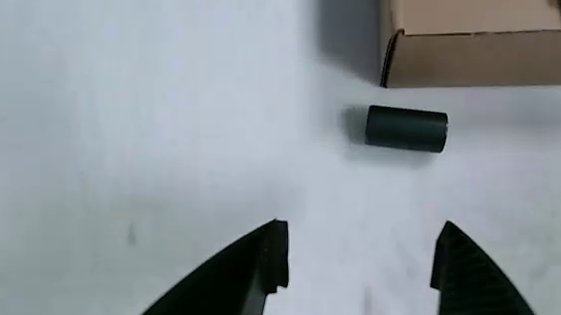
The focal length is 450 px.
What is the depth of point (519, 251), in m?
0.194
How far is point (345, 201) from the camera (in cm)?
20.3
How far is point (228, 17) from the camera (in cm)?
23.2
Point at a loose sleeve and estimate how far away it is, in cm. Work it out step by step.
Position in the image: (406, 128)
Edge pixels: (365, 125), (446, 133)
Span in pixels = sqrt((446 - 365)^2 + (133 - 125)^2) = 81 px
Real span: about 3.5 cm
Distance = focal length * real span / span in pixels = 450 * 3.5 / 81 = 19.4 cm
